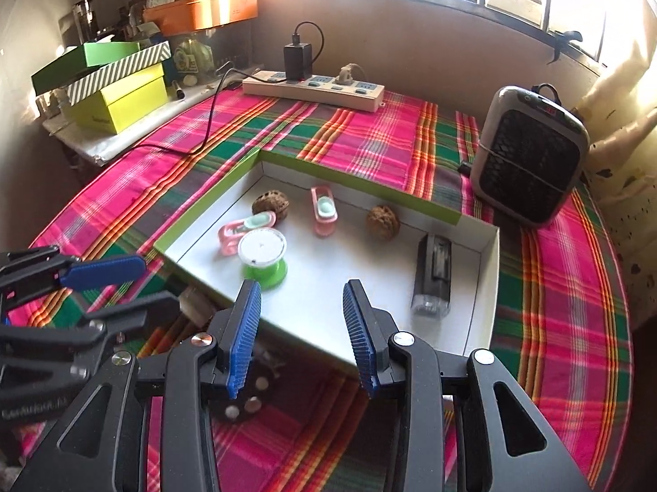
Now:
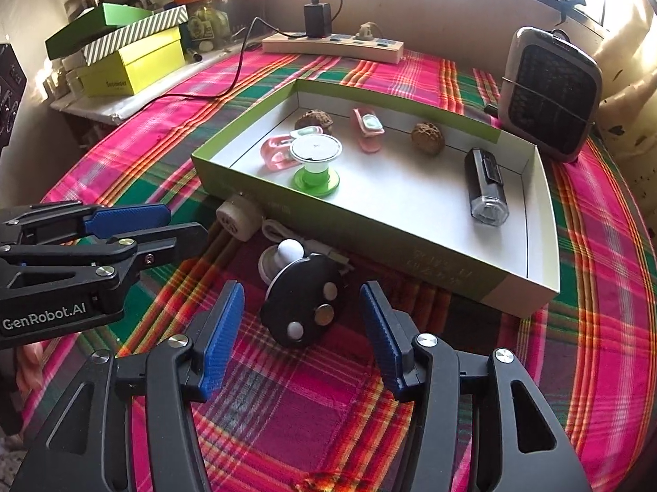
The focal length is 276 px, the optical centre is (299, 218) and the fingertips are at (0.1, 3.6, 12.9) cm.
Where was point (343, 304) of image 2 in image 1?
[276, 390]
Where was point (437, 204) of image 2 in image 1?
[379, 297]
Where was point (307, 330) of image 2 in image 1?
[242, 411]
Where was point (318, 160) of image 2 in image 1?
[261, 262]
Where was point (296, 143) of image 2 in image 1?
[246, 239]
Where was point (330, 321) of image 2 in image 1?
[259, 408]
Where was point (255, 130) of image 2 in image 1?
[215, 209]
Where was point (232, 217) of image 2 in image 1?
[185, 312]
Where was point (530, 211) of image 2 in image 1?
[479, 299]
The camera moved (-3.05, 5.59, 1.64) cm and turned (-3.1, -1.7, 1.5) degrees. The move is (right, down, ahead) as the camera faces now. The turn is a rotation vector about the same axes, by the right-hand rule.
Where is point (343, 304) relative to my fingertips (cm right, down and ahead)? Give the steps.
Match in image 1: (276, 390)
Lens distortion: too large to triangulate
Depth by eye ≈ 14.0 cm
Right of the camera ≈ 2.4 cm
Down from the camera ≈ 4.6 cm
From the fingertips = (right, down, depth) − fingertips = (2.4, 4.6, 14.0) − (0.1, 3.6, 12.9) = (2.3, 1.0, 1.1) cm
Between the fingers? maybe
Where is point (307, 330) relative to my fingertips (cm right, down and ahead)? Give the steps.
Match in image 1: (242, 411)
Lens distortion: too large to triangulate
Depth by eye ≈ 11.8 cm
Right of the camera ≈ 0.4 cm
Down from the camera ≈ 5.1 cm
From the fingertips = (right, down, depth) − fingertips = (0.4, 5.1, 11.8) − (0.1, 3.6, 12.9) = (0.3, 1.5, -1.1) cm
Between the fingers? maybe
